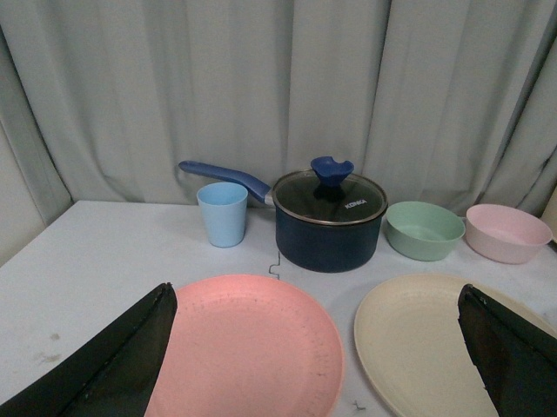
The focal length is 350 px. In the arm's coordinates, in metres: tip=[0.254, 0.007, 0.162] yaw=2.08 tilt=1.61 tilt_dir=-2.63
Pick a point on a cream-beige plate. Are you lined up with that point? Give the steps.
Cream-beige plate: at (412, 354)
Going straight down, the gripper lands: below the image
Error right in the image ≈ 0.149 m
Error up in the image ≈ 0.185 m
Image right, in the arm's axes = (cos(yaw), sin(yaw)) = (cos(2.08), sin(2.08)) = (-0.487, 0.873)
Image up, in the arm's axes = (-sin(yaw), cos(yaw)) = (-0.873, -0.487)
Move = error right * image right + error up * image up = 0.149 * (-0.487, 0.873) + 0.185 * (-0.873, -0.487) = (-0.234, 0.040) m
Goal = tip + move = (0.254, 0.007) + (-0.234, 0.040) = (0.020, 0.047) m
Length of the move = sqrt((-0.234)^2 + 0.040^2) = 0.237 m
Lined up (within 0.02 m)? 0.237 >= 0.02, so no
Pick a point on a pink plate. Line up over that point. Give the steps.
Pink plate: at (254, 351)
Going straight down, the gripper lands: below the image
Error right in the image ≈ -0.026 m
Error up in the image ≈ 0.189 m
Image right, in the arm's axes = (cos(yaw), sin(yaw)) = (cos(2.08), sin(2.08)) = (-0.487, 0.873)
Image up, in the arm's axes = (-sin(yaw), cos(yaw)) = (-0.873, -0.487)
Move = error right * image right + error up * image up = -0.026 * (-0.487, 0.873) + 0.189 * (-0.873, -0.487) = (-0.152, -0.115) m
Goal = tip + move = (0.254, 0.007) + (-0.152, -0.115) = (0.102, -0.108) m
Length of the move = sqrt((-0.152)^2 + (-0.115)^2) = 0.191 m
Lined up before the move (within 0.02 m)? 0.191 >= 0.02, so no
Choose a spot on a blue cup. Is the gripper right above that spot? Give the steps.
Blue cup: at (224, 232)
Going straight down, the gripper lands: below the image
Error right in the image ≈ -0.083 m
Error up in the image ≈ 0.378 m
Image right, in the arm's axes = (cos(yaw), sin(yaw)) = (cos(2.08), sin(2.08)) = (-0.487, 0.873)
Image up, in the arm's axes = (-sin(yaw), cos(yaw)) = (-0.873, -0.487)
Move = error right * image right + error up * image up = -0.083 * (-0.487, 0.873) + 0.378 * (-0.873, -0.487) = (-0.290, -0.257) m
Goal = tip + move = (0.254, 0.007) + (-0.290, -0.257) = (-0.036, -0.250) m
Length of the move = sqrt((-0.290)^2 + (-0.257)^2) = 0.387 m
Lined up (within 0.02 m)? 0.387 >= 0.02, so no
